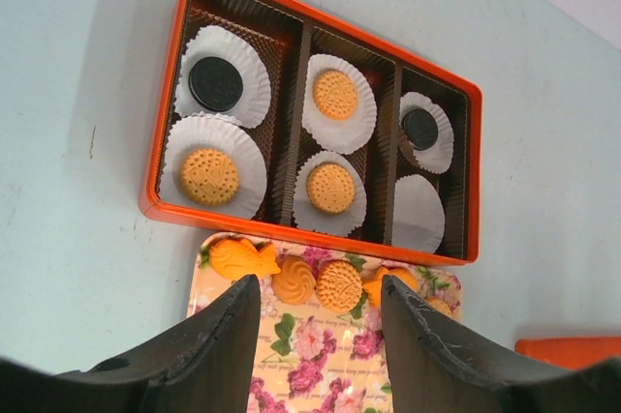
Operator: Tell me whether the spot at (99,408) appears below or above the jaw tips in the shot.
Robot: Below.
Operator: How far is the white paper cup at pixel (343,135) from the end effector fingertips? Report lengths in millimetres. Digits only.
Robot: 289
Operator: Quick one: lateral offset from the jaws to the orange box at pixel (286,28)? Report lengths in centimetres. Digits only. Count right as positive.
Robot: -3.2
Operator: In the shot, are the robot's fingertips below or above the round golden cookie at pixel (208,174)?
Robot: Below.
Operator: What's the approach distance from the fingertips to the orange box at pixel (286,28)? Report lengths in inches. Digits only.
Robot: 11.9
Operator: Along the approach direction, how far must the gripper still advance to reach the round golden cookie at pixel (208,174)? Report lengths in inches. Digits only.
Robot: 6.9
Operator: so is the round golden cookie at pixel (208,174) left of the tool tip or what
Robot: Yep.
